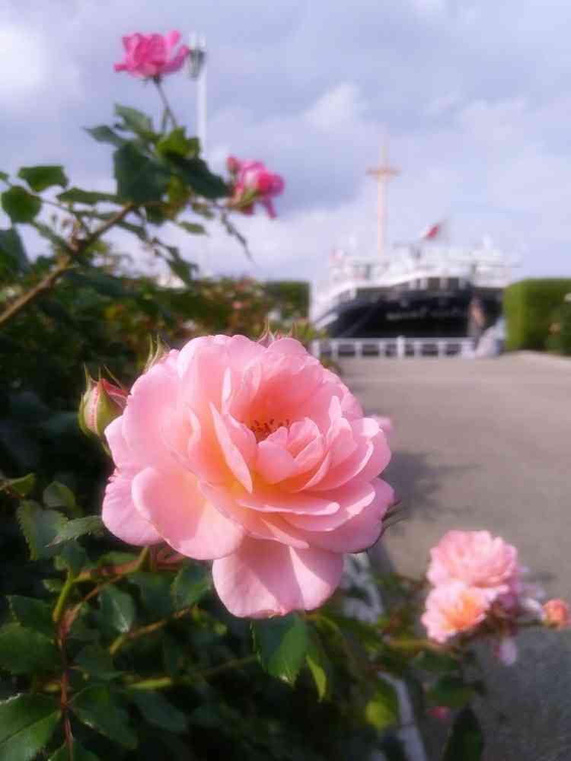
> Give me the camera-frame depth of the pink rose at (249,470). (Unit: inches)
I'd estimate 14.0 inches.
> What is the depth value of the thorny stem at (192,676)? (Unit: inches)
Maybe 15.3 inches.
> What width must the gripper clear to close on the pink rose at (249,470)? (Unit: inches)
About 3.4 inches, judging by the image.
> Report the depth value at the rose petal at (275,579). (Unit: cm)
About 35.7 centimeters.
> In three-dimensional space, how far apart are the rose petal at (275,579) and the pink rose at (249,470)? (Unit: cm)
Around 3.5 centimeters.
